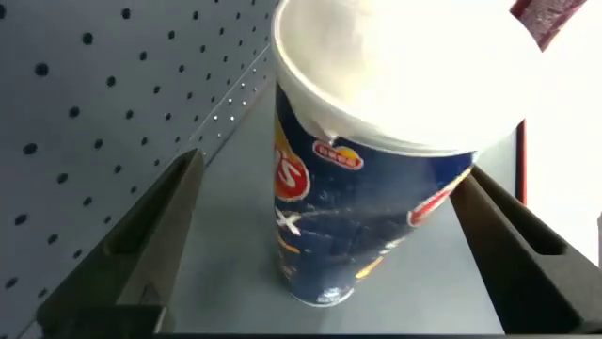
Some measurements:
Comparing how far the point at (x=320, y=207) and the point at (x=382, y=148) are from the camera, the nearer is the point at (x=382, y=148).
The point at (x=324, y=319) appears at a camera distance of 228 mm.
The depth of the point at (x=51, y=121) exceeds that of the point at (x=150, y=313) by 85 mm.
